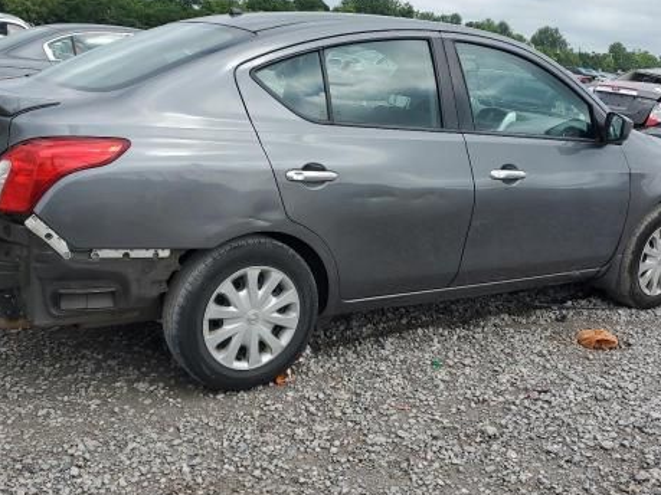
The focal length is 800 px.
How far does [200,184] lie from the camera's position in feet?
10.8

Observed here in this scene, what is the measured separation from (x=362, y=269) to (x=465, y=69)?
1.23 meters

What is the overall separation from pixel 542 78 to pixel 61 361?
302 centimetres

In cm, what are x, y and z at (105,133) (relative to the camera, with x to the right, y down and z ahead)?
(-90, -46, 315)

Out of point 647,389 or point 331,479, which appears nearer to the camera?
point 331,479

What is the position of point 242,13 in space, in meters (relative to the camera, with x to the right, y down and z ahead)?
(-0.48, -1.28, 4.33)

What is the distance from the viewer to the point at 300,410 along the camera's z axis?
3562 millimetres

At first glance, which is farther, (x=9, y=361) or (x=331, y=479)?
(x=9, y=361)

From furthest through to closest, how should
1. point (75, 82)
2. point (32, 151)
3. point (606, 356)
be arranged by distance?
point (606, 356) > point (75, 82) > point (32, 151)

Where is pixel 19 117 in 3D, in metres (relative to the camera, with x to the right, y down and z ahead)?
(-1.24, -0.52, 3.13)

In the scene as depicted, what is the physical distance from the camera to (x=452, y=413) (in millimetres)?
3641

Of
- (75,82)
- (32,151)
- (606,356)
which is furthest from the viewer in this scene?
(606,356)

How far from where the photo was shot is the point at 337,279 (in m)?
3.81

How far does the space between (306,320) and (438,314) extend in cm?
139

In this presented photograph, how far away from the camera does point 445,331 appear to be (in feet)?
15.0

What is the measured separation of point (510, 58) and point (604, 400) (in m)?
1.89

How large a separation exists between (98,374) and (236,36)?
1.73 metres

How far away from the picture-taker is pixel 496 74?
4353 mm

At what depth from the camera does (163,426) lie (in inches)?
131

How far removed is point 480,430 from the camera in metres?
3.50

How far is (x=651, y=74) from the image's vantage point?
46.6ft

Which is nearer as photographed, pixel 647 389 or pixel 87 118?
pixel 87 118

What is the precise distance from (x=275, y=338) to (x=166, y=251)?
698 millimetres
